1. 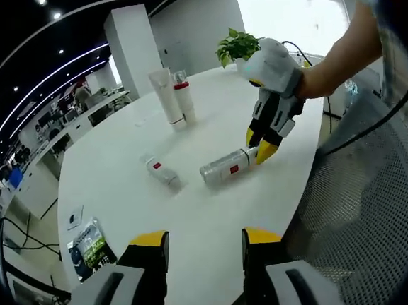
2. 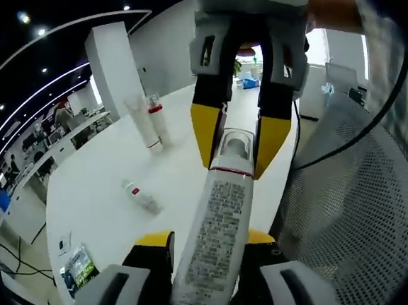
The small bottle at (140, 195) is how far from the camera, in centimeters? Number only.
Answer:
25.8
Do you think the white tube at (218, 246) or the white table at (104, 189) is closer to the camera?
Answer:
white tube
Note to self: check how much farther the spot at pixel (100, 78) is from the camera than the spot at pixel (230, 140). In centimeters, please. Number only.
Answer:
191.6
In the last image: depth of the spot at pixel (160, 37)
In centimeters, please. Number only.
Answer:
236.1
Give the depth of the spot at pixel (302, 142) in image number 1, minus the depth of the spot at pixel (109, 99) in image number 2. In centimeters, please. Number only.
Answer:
-194.9
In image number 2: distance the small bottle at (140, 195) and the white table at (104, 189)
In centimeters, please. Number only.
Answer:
18.1
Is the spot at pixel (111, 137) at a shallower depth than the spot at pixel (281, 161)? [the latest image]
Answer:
No.
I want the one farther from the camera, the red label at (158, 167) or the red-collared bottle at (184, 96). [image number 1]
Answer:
red-collared bottle
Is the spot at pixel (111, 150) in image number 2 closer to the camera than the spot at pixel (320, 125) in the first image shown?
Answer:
No.
